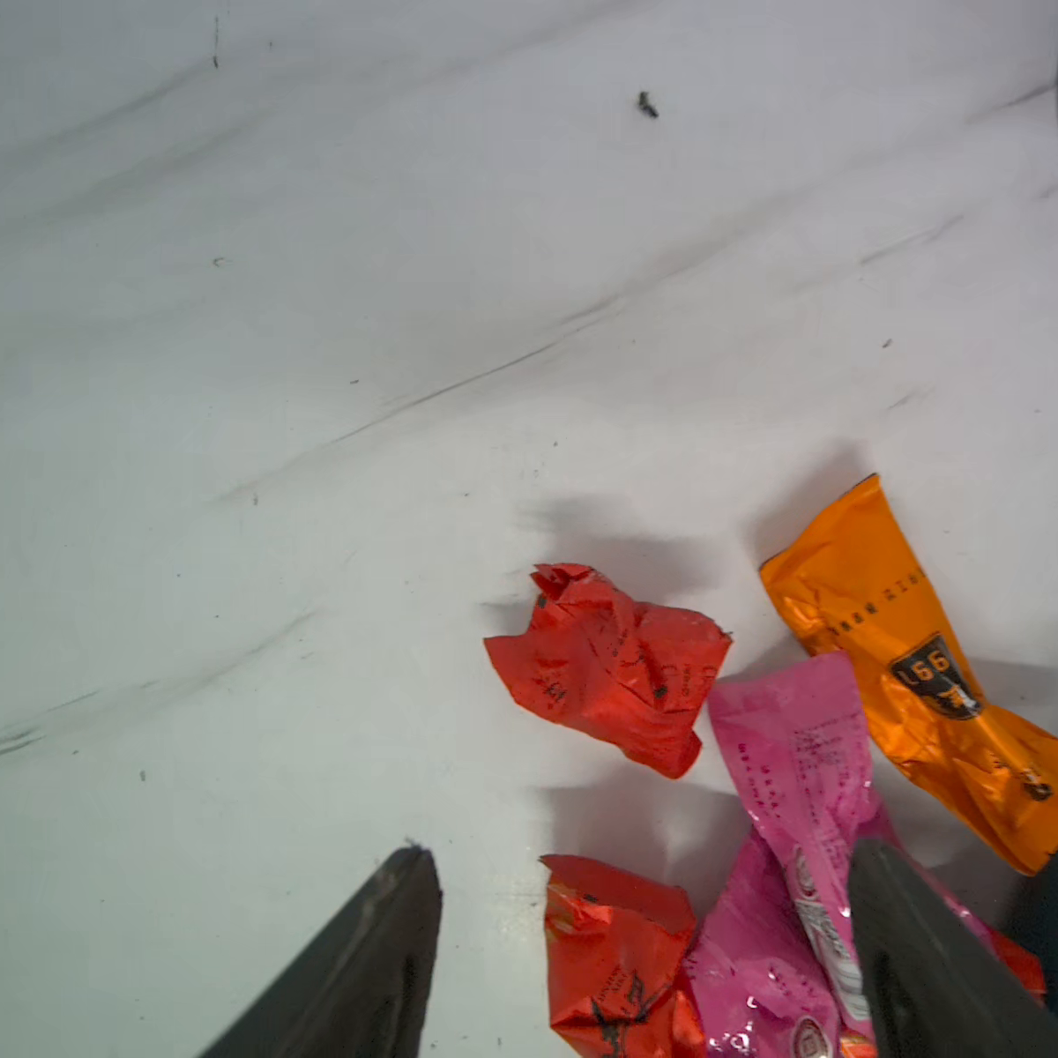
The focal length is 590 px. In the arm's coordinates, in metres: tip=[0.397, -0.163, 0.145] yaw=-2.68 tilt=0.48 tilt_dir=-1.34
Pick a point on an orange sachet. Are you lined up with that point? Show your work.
Orange sachet: at (853, 592)
Where the gripper would land: (578, 703)
Offset right in the picture ≈ 0.094 m
Offset up in the picture ≈ 0.028 m
Picture right, in the arm's axes = (cos(yaw), sin(yaw)) = (cos(-2.68), sin(-2.68)) = (-0.895, -0.445)
Picture up, in the arm's axes = (-sin(yaw), cos(yaw)) = (0.445, -0.895)
Move = offset right × picture right + offset up × picture up = 0.094 × (-0.895, -0.445) + 0.028 × (0.445, -0.895) = (-0.072, -0.067) m
Goal = tip + move = (0.397, -0.163) + (-0.072, -0.067) = (0.325, -0.230) m
Distance to move = √((-0.072)² + (-0.067)²) = 0.098 m
Lined up (within 0.02 m)? 0.098 ≥ 0.02, so no
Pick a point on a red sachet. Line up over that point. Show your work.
Red sachet: at (611, 666)
Where the gripper would land: (578, 703)
Offset right in the picture ≈ 0.010 m
Offset up in the picture ≈ 0.011 m
Picture right, in the arm's axes = (cos(yaw), sin(yaw)) = (cos(-2.68), sin(-2.68)) = (-0.895, -0.445)
Picture up, in the arm's axes = (-sin(yaw), cos(yaw)) = (0.445, -0.895)
Move = offset right × picture right + offset up × picture up = 0.010 × (-0.895, -0.445) + 0.011 × (0.445, -0.895) = (-0.004, -0.014) m
Goal = tip + move = (0.397, -0.163) + (-0.004, -0.014) = (0.393, -0.177) m
Distance to move = √((-0.004)² + (-0.014)²) = 0.015 m
Lined up before moving (within 0.02 m)? 0.015 < 0.02, so yes
